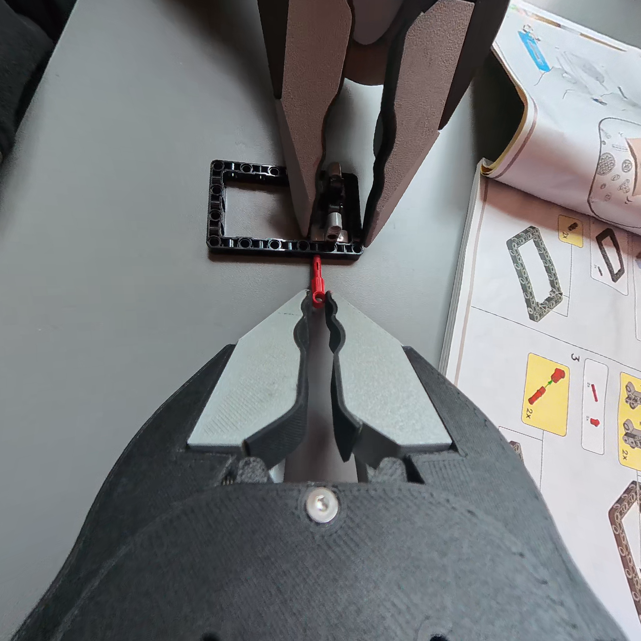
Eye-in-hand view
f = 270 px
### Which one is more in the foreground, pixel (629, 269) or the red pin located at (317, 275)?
The red pin located at (317, 275), by the look of it.

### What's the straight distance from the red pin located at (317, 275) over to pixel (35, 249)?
Straight line: 0.142 m.

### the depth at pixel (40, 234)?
It's roughly 0.137 m from the lens.

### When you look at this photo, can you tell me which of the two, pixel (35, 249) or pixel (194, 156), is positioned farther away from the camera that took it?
Pixel (194, 156) is the more distant one.

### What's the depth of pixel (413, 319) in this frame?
0.163 m, roughly.

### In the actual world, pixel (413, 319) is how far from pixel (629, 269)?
~0.177 m

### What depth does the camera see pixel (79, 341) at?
It's 0.129 m away.

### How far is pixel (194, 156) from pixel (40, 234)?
I get 0.090 m.

